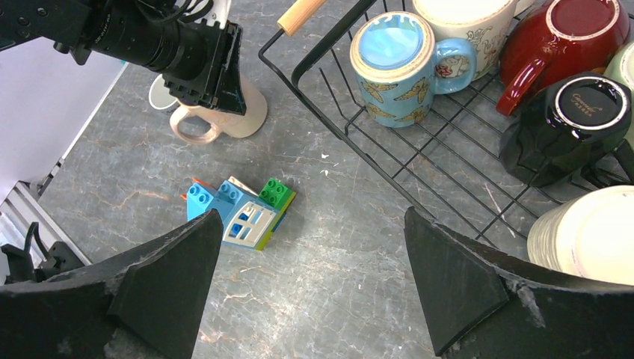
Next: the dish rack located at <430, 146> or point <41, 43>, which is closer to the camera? the dish rack located at <430, 146>
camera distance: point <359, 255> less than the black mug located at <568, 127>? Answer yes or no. no
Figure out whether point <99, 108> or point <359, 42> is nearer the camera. point <359, 42>
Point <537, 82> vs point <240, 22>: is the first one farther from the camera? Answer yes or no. no
